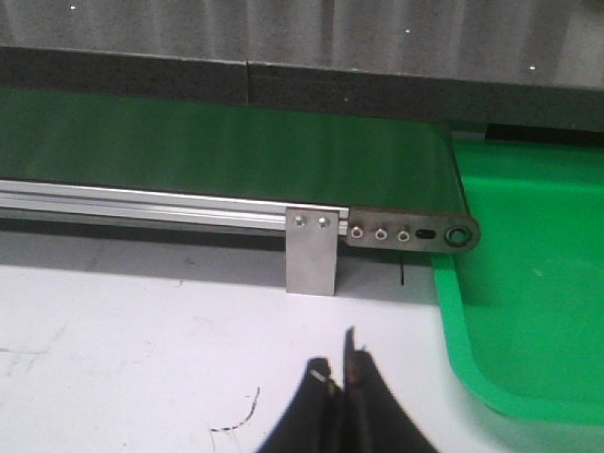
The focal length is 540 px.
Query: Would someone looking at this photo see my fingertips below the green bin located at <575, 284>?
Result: yes
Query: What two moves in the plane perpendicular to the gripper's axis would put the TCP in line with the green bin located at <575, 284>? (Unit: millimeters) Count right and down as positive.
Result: 171, 89
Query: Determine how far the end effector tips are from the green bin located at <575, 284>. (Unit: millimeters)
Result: 323
